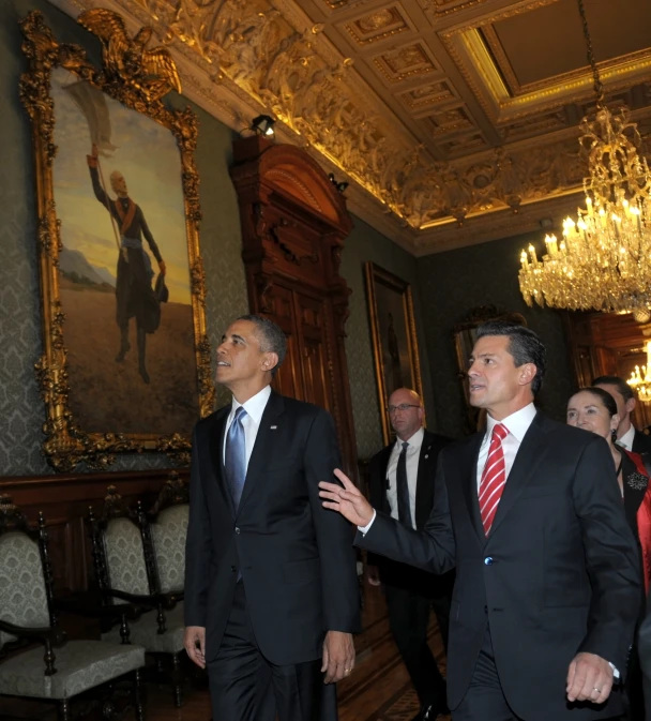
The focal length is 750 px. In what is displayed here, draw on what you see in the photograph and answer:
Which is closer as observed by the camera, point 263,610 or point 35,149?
point 263,610

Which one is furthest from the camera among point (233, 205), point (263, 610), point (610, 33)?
point (610, 33)

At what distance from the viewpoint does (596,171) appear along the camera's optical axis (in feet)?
23.4

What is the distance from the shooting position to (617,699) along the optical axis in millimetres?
2051

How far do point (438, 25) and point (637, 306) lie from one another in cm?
359

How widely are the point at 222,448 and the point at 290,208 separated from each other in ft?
17.4

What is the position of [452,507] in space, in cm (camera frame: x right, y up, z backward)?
(40, -46, -237)

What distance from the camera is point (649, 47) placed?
893cm

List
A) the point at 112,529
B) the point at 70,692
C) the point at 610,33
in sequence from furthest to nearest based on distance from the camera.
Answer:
the point at 610,33 > the point at 112,529 > the point at 70,692

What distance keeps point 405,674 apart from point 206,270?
352cm

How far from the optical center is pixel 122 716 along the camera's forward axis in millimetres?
4000

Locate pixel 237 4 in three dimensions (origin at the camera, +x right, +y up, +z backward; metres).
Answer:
(-0.79, 3.19, -6.76)

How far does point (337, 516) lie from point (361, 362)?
693 centimetres

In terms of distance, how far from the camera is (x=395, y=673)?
4.83 m

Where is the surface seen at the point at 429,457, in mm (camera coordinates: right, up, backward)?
(605, -565, -4367)

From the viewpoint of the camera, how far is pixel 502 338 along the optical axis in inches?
95.4

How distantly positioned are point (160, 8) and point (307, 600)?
5227 mm

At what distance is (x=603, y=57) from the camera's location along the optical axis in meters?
9.12

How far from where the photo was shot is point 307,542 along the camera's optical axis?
2555mm

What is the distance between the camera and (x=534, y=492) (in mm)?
2160

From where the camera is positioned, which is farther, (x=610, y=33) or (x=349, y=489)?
(x=610, y=33)

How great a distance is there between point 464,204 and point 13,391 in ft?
28.4

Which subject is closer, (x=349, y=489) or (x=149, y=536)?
(x=349, y=489)
